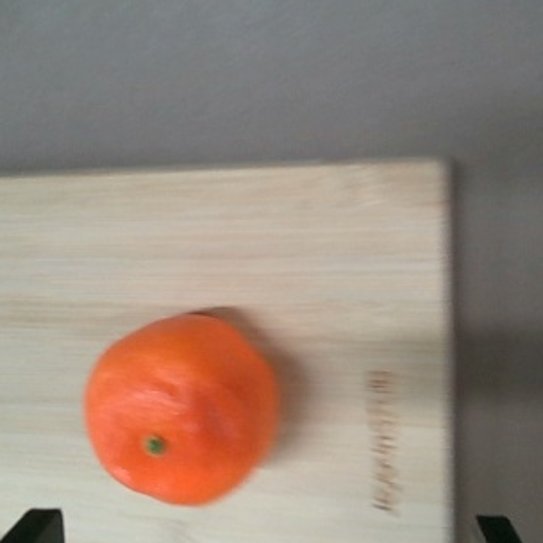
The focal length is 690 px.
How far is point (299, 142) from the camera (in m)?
0.277
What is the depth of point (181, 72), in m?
0.279
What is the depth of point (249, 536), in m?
0.330
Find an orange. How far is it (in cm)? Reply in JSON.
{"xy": [183, 395], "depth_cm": 24.9}
